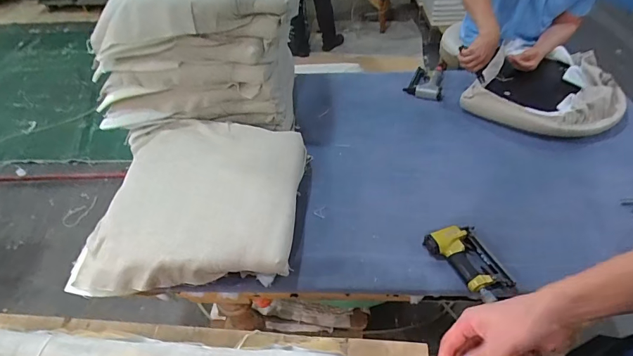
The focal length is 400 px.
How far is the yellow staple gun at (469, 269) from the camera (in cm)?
97.9
